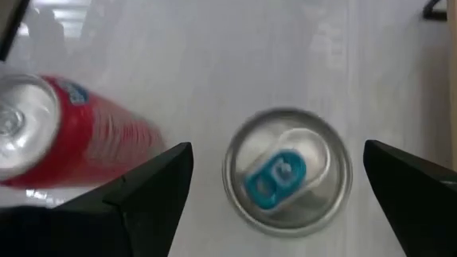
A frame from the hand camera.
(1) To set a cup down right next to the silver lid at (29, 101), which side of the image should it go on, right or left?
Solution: Left
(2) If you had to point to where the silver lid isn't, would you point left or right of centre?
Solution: Right
